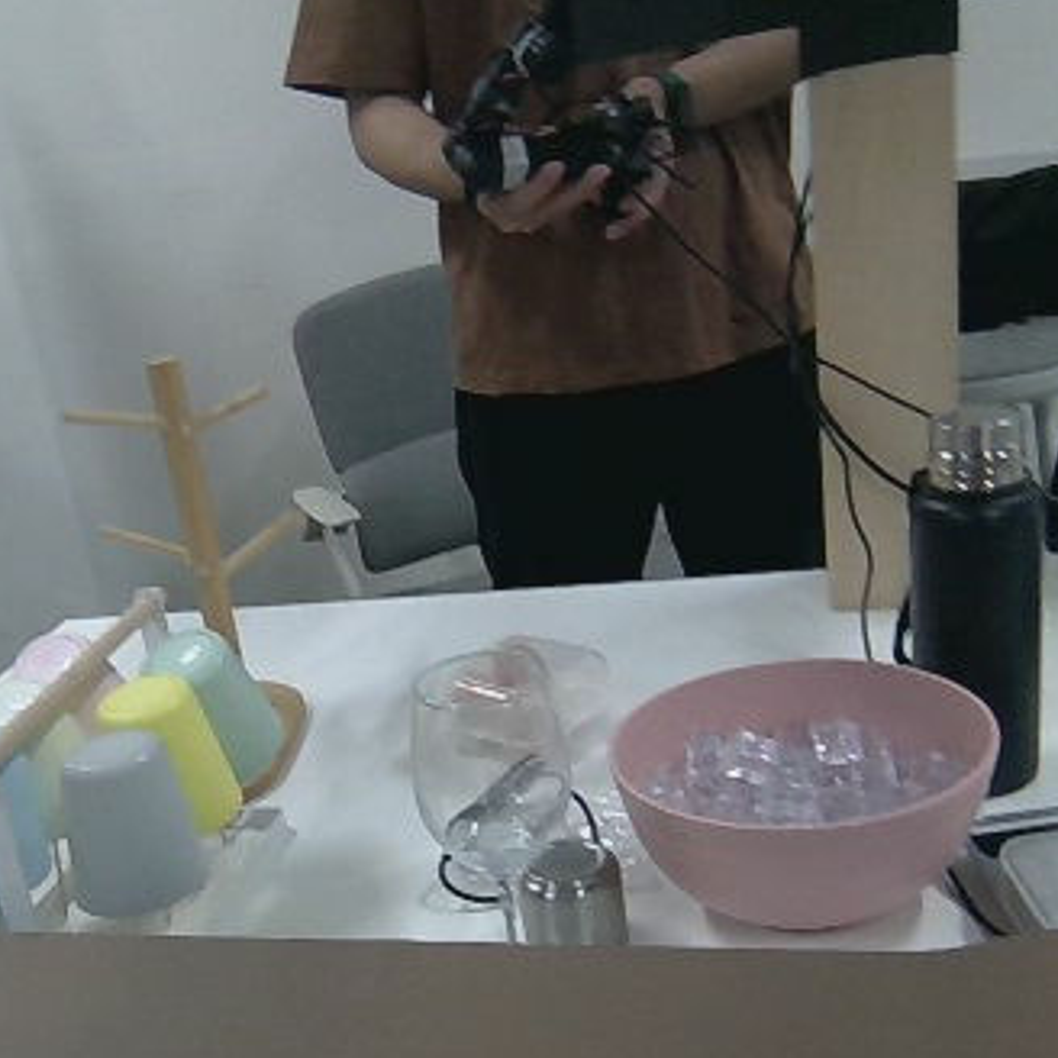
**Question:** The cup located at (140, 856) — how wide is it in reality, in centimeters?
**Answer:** 6.8 cm

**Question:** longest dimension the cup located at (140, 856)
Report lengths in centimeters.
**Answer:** 9.9 cm

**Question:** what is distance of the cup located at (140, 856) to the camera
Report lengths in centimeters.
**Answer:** 78.7 cm

